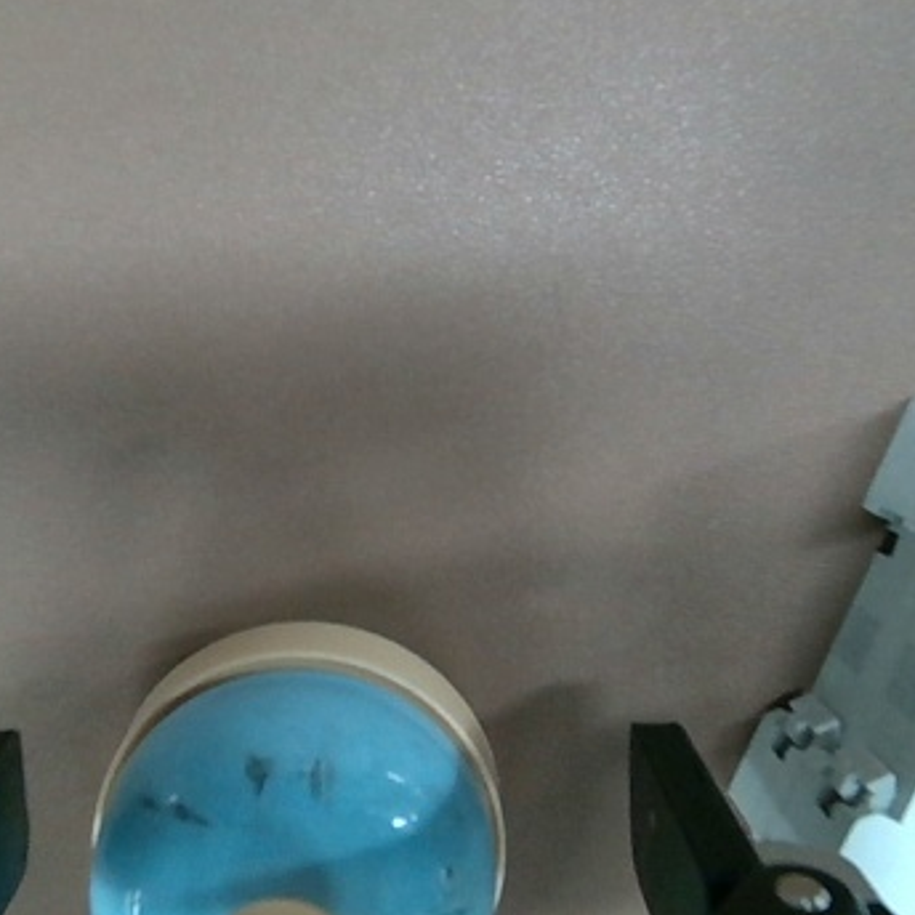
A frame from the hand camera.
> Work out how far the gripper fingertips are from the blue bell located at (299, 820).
approx 30 millimeters
